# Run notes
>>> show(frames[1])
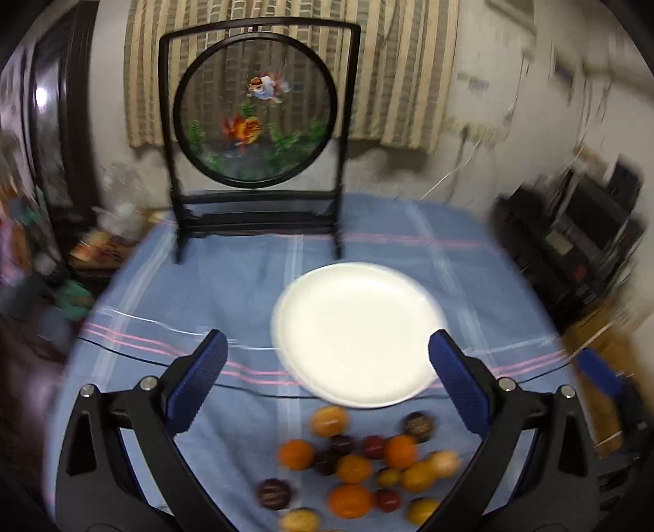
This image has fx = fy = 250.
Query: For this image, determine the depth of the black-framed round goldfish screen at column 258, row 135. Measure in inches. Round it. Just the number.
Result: 16
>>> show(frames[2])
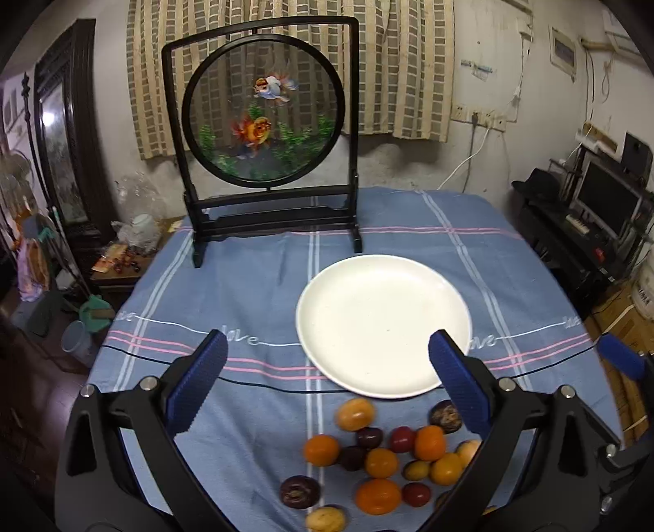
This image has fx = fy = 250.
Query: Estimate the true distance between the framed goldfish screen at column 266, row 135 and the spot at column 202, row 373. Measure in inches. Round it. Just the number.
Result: 17
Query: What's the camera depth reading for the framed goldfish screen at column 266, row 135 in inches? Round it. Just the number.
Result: 16
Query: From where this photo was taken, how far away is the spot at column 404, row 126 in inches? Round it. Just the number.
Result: 32
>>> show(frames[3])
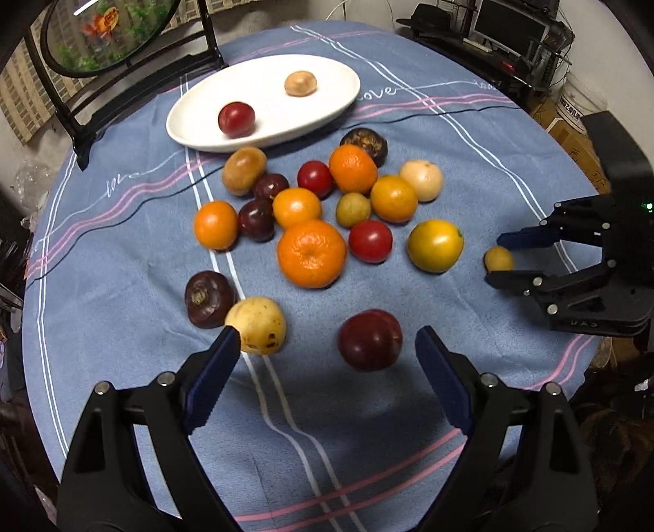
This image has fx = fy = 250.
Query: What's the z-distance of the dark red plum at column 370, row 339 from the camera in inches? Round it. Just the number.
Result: 5
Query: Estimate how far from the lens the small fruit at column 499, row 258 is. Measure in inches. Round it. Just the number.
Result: 6
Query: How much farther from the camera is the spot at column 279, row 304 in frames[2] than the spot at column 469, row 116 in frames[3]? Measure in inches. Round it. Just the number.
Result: 5
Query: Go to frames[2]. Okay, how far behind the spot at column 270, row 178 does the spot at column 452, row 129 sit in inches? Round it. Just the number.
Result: 19
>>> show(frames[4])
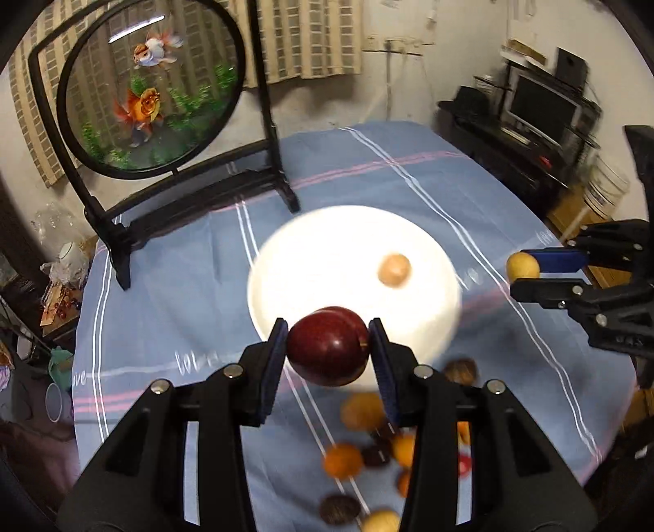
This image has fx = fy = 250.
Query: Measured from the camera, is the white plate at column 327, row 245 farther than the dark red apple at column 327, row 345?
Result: yes
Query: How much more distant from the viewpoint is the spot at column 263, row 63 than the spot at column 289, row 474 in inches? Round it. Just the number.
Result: 4
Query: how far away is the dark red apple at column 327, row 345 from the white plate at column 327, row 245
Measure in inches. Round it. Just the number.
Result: 10
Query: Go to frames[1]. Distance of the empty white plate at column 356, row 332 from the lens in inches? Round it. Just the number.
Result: 14
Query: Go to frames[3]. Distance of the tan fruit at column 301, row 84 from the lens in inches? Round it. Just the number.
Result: 10
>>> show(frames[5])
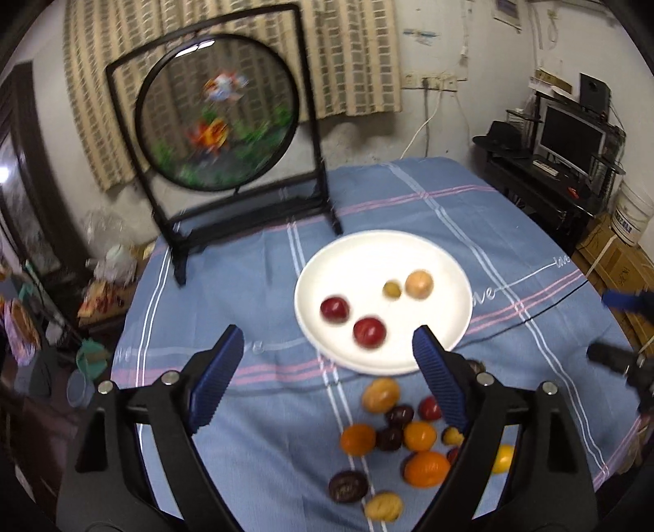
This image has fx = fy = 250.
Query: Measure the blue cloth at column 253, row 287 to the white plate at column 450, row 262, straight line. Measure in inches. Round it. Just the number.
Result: 13
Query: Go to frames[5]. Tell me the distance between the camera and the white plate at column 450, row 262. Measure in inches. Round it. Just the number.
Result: 14
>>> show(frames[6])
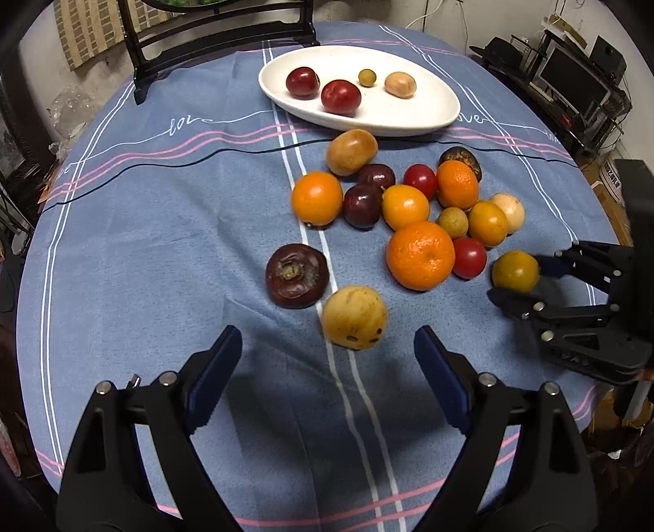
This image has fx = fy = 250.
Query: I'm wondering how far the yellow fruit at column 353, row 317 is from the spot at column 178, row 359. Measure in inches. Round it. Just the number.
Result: 5
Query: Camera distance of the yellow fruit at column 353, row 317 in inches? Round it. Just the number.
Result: 5
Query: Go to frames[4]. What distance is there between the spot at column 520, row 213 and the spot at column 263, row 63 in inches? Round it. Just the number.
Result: 21
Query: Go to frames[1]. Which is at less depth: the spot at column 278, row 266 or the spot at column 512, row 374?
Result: spot at column 512, row 374
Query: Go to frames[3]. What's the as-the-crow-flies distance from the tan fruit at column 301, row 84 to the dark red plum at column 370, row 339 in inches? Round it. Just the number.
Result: 12
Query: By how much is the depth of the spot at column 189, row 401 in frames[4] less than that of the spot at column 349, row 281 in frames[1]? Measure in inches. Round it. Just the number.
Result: 15
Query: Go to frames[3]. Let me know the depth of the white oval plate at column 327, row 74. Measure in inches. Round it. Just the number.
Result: 11
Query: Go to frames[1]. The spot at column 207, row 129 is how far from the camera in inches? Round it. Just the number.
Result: 15
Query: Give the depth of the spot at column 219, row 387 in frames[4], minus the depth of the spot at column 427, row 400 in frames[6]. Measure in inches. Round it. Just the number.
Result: -3
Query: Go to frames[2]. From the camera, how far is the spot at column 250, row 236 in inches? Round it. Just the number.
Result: 21
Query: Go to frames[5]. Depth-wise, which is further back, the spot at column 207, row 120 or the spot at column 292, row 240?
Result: spot at column 292, row 240
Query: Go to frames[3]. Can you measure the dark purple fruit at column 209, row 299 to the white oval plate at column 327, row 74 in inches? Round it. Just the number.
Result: 13
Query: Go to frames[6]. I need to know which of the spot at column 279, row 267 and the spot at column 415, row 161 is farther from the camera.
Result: spot at column 415, row 161
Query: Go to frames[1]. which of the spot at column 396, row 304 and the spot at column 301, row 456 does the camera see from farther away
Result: spot at column 396, row 304
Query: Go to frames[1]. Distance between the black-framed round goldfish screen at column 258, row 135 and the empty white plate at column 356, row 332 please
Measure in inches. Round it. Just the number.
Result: 15
